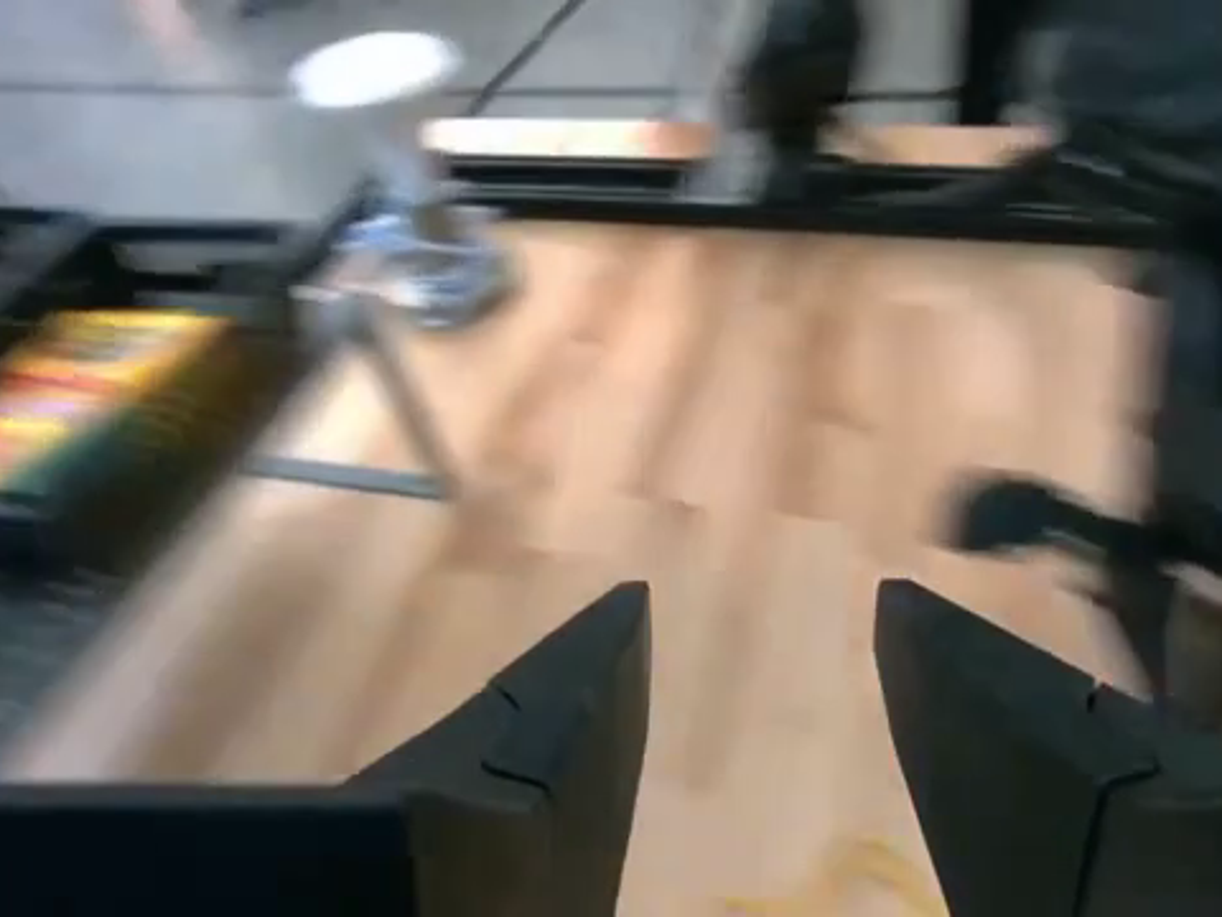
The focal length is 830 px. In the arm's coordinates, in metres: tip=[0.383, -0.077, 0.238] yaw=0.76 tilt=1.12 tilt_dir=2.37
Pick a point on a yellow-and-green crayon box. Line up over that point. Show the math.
Yellow-and-green crayon box: pixel (47, 406)
Where the gripper would land: below the picture
Error right in the picture ≈ -0.252 m
Error up in the picture ≈ 0.157 m
Picture right, in the arm's axes = (cos(yaw), sin(yaw)) = (cos(0.76), sin(0.76)) = (0.725, 0.689)
Picture up, in the arm's axes = (-sin(yaw), cos(yaw)) = (-0.689, 0.725)
Move = error right × picture right + error up × picture up = -0.252 × (0.725, 0.689) + 0.157 × (-0.689, 0.725) = (-0.291, -0.060) m
New position = tip + move = (0.383, -0.077) + (-0.291, -0.060) = (0.092, -0.137) m
Distance to move = √((-0.291)² + (-0.060)²) = 0.297 m
Already lined up (within 0.02 m)? 0.297 ≥ 0.02, so no
